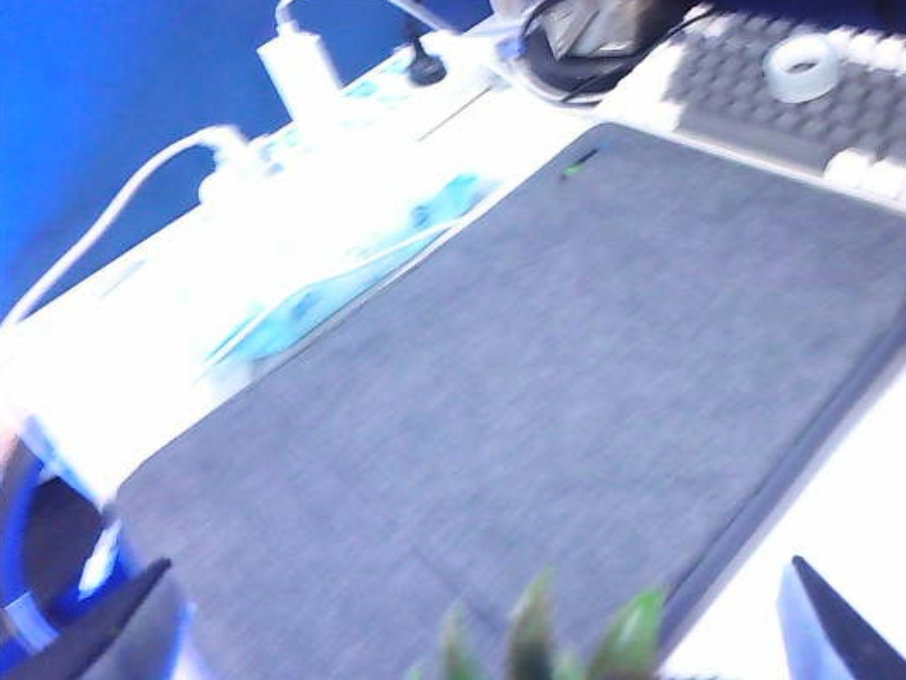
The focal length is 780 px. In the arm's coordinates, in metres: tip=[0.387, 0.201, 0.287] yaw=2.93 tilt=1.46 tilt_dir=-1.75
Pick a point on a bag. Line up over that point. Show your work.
Bag: at (530, 370)
Going straight down, the gripper lands: below the picture
Error right in the picture ≈ -0.055 m
Error up in the picture ≈ 0.248 m
Picture right, in the arm's axes = (cos(yaw), sin(yaw)) = (cos(2.93), sin(2.93)) = (-0.978, 0.210)
Picture up, in the arm's axes = (-sin(yaw), cos(yaw)) = (-0.210, -0.978)
Move = error right × picture right + error up × picture up = -0.055 × (-0.978, 0.210) + 0.248 × (-0.210, -0.978) = (0.002, -0.254) m
Target = tip + move = (0.387, 0.201) + (0.002, -0.254) = (0.389, -0.053) m
Length of the move = √(0.002² + (-0.254)²) = 0.254 m
Lined up to begin with (within 0.02 m)? 0.254 ≥ 0.02, so no
